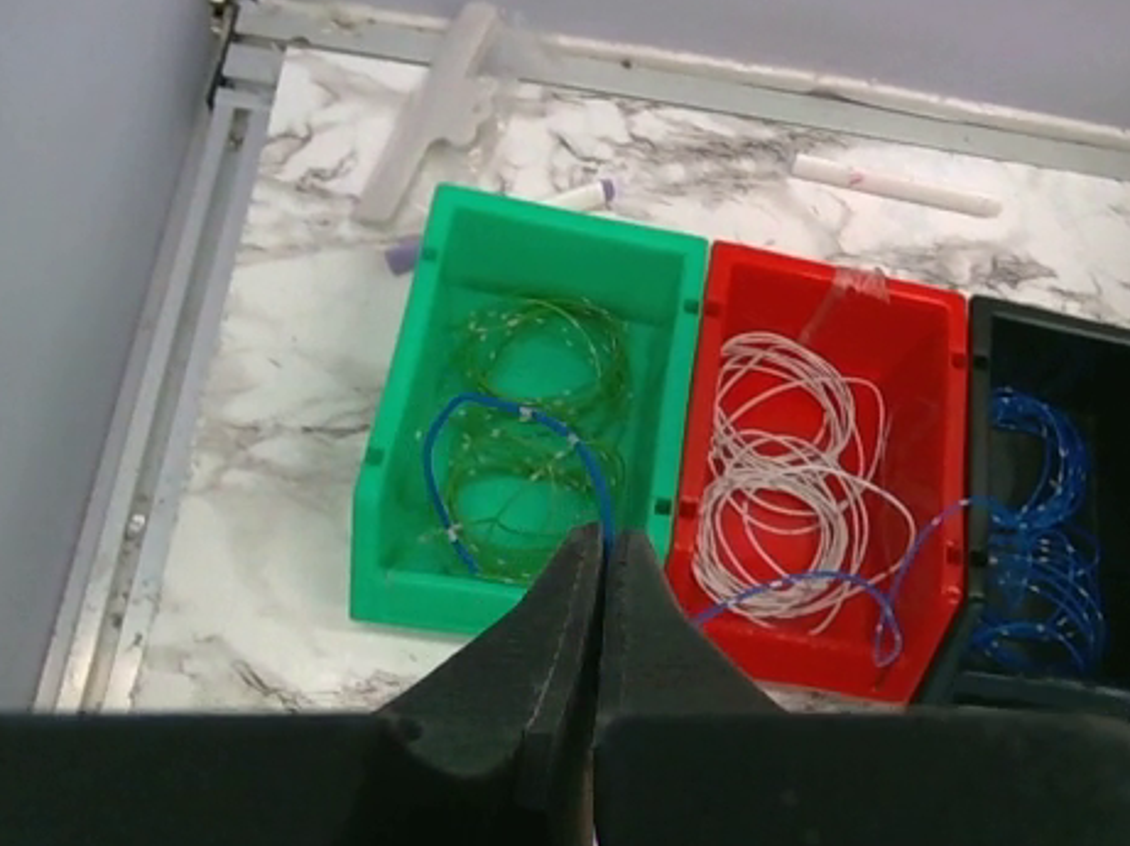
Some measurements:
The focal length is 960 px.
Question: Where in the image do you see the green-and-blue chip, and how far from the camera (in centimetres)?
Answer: Green-and-blue chip not found.

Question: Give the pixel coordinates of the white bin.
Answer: Not in this picture.

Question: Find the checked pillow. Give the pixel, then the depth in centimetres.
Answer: No checked pillow in view.

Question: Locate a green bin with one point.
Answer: [574, 253]

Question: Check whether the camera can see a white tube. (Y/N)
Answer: Y.

